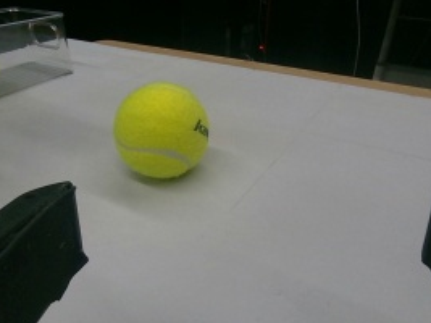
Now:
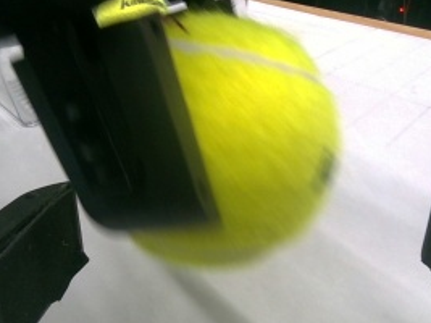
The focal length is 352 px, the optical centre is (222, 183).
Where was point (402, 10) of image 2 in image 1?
[261, 48]
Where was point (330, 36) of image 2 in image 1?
[142, 65]
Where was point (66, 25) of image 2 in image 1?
moved
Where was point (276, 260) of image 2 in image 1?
hidden
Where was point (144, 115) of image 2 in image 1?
moved
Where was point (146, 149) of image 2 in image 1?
moved
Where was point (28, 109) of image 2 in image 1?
out of view
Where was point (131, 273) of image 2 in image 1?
out of view
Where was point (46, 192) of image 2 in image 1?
on the gripper
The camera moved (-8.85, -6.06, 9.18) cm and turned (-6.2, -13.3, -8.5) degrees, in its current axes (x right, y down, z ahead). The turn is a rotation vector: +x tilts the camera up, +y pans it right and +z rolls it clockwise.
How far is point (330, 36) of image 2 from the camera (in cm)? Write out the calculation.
Match in image 1: (142, 65)
Lens distortion: small
Corrected for the turn = (142, 65) rotated by (6.2, 13.3, 8.5) degrees = (245, 19)
Parallax in x = 245 - 330 = -85 px
Pixels from centre = 245 - 222 = 23 px
Depth = (focal length × move right - pixels from centre × move ahead) / parallax = (352 × (-8.85) - 23 × 9.18) / (-85) = (-3115.2 - 211.14) / (-85) = -3326.34 / (-85) = 39.1 cm
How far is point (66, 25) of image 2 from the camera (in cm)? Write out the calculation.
Match in image 1: it moved, so can't triangulate
Estimated depth ≈ 4.4 cm
